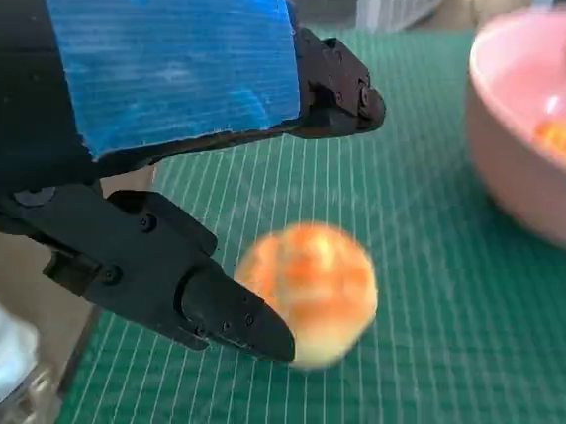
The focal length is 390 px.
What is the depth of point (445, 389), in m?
0.20
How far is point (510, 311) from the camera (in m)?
0.23
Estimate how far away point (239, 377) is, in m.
0.21
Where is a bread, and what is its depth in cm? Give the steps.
Location: (312, 273)
Edge pixels: (279, 233), (352, 344)
Span in pixels = √((352 - 279)² + (344 - 233)²) = 133 px
True span ≈ 7.0 cm
Depth = focal length × true span / span in pixels = 390 × 7.0 / 133 = 20.5 cm
